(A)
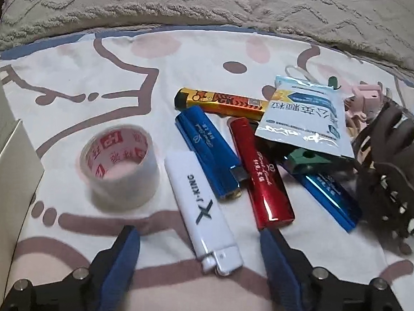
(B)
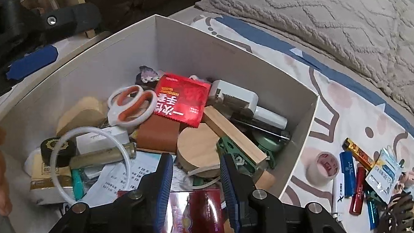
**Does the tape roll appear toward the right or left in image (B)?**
right

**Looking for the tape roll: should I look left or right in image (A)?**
left

